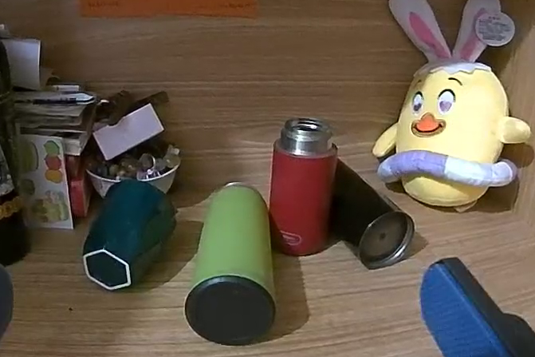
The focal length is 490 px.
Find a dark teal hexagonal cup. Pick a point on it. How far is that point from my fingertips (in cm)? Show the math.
Where the fingertips would meet: pixel (215, 252), depth ≈ 13.1 cm
Dark teal hexagonal cup: pixel (130, 235), depth ≈ 40.0 cm
Forward = object depth - fingertip depth = 40.0 - 13.1 = 26.9 cm
Right of the fingertips ≈ -7.2 cm
Down from the fingertips ≈ 5.8 cm
Total distance = sqrt(forward^2 + right^2 + down^2) = sqrt(26.9^2 + (-7.2)^2 + 5.8^2) = 28.4 cm
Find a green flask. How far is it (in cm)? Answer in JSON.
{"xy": [231, 275], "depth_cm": 33.1}
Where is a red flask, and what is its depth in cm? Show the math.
Position in the image: (301, 187)
Edges: (292, 254), (309, 118)
Size in the image = sqrt((309 - 292)^2 + (254 - 118)^2) = 137 px
Physical size ≈ 13.4 cm
Depth = focal length * physical size / size in the image = 490 * 13.4 / 137 = 47.9 cm
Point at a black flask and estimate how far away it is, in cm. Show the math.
Position in the image: (369, 211)
Edges: (345, 243), (383, 196)
Size in the image = sqrt((383 - 345)^2 + (243 - 196)^2) = 60 px
Physical size ≈ 5.7 cm
Depth = focal length * physical size / size in the image = 490 * 5.7 / 60 = 46.5 cm
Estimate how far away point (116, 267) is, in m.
0.390
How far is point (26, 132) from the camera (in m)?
0.467
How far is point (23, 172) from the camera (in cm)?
48.1
